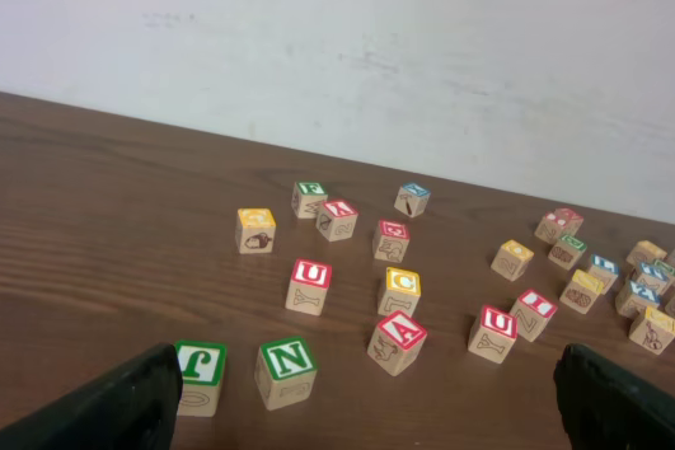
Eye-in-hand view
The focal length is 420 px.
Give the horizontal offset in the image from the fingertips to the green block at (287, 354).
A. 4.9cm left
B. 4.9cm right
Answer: A.
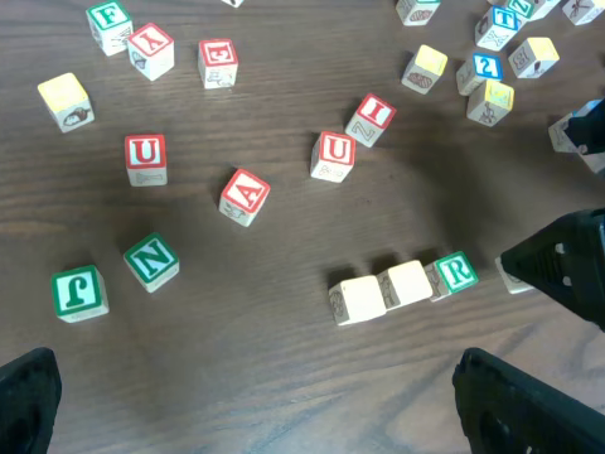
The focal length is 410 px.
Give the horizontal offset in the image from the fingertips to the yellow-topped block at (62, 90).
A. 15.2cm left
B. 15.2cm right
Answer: A.
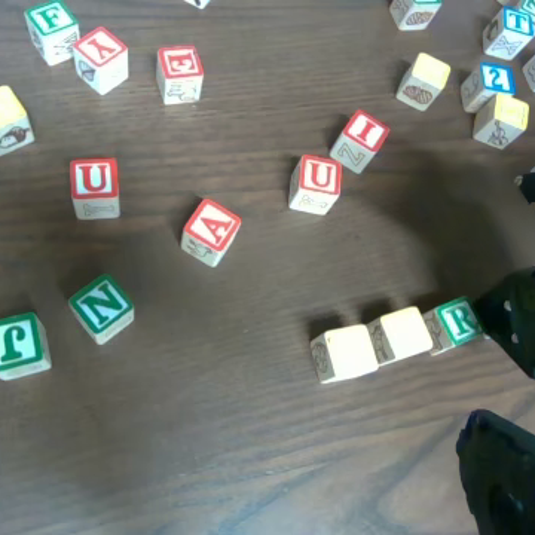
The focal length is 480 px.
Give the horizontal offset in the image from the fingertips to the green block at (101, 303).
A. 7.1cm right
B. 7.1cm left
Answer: B.
